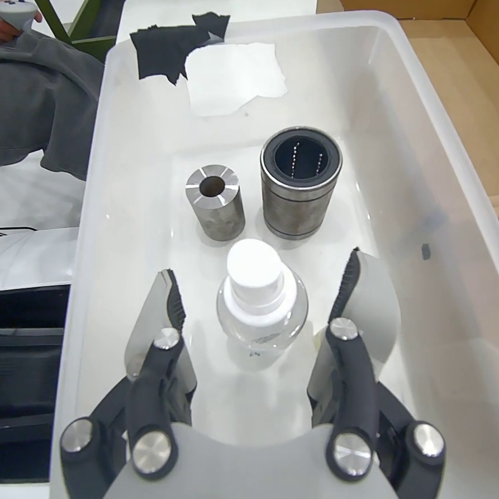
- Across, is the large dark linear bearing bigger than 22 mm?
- yep
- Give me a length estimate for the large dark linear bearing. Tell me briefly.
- About 79 mm, I think.
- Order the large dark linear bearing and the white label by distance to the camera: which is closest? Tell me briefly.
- The large dark linear bearing, I think.
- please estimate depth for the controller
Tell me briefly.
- About 380 mm from the camera.
